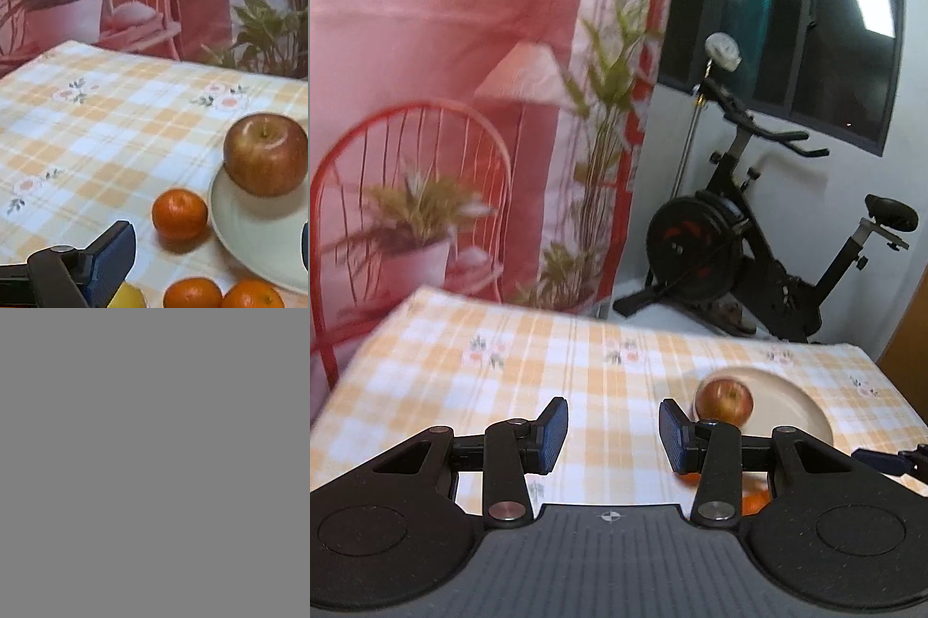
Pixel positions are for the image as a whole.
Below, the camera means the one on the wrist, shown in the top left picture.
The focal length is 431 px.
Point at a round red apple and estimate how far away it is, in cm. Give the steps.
Pixel: (267, 154)
Opposite edges: (267, 112), (267, 198)
Size in pixels = 198 - 112 = 86 px
Actual size ≈ 6.4 cm
Distance = focal length · actual size / size in pixels = 431 · 6.4 / 86 = 32.1 cm
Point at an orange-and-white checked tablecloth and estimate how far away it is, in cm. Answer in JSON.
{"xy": [66, 140], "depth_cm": 43.6}
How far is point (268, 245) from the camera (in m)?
0.29
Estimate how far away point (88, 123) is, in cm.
46.2
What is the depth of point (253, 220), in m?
0.32
